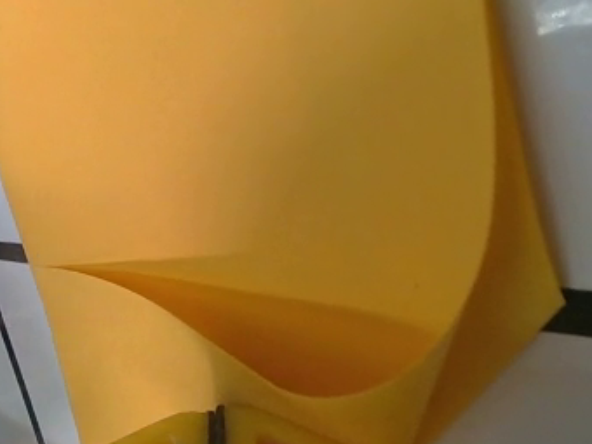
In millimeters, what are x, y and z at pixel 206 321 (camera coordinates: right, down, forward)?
(-12, 13, 90)

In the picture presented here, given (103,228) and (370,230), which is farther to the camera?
(103,228)

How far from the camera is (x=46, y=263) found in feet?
0.386

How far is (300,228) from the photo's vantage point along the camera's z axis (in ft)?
0.243

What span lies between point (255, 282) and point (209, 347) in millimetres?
15

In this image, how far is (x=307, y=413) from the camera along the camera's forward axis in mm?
83

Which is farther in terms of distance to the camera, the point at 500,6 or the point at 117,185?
the point at 117,185

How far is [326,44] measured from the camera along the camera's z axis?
6.3 centimetres

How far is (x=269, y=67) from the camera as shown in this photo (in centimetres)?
6.9

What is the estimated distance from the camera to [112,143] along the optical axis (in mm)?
92

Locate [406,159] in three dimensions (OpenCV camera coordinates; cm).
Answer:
(1.0, -0.6, 6.2)

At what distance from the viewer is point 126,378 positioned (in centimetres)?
11.1

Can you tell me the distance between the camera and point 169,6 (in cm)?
7.5

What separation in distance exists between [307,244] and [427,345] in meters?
0.016

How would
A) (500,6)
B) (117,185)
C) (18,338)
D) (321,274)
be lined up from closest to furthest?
(500,6) → (321,274) → (117,185) → (18,338)

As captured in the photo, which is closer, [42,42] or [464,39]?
[464,39]

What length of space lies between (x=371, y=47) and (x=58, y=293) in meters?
0.080

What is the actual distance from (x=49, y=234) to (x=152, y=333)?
2.8cm

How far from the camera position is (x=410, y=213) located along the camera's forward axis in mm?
64

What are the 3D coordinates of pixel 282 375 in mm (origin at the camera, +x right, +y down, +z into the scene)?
(-2, 18, 84)

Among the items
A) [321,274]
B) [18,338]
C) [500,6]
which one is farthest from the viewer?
[18,338]

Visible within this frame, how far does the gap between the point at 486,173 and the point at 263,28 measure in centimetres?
2.6

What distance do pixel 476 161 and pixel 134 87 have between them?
1.78 inches
